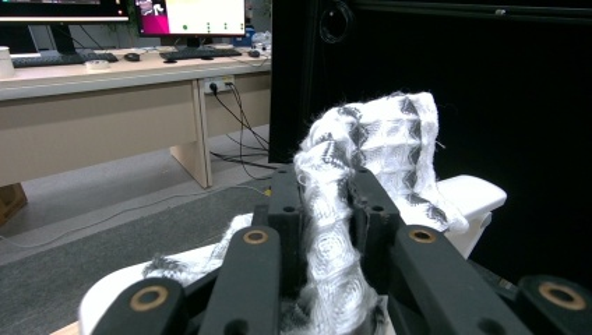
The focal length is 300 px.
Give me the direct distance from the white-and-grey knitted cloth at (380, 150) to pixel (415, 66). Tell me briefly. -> Roughly 1129 mm in a straight line.
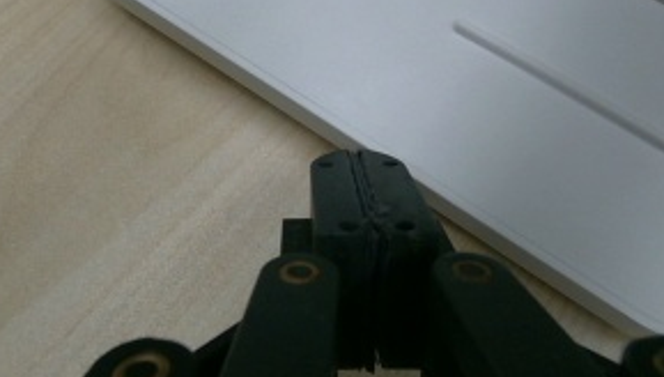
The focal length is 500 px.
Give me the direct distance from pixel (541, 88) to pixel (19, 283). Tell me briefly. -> Roughly 121 mm in a straight line.
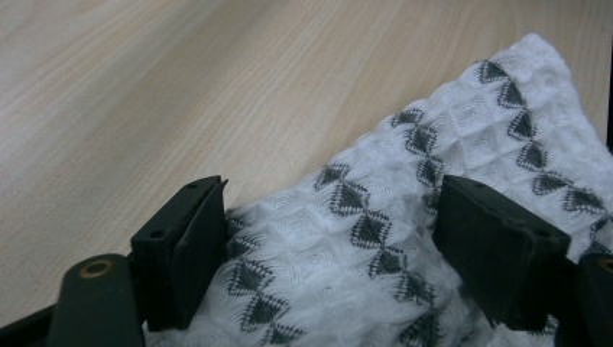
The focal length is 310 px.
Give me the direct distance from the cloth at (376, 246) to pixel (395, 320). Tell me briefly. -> Roughly 16 mm in a straight line.
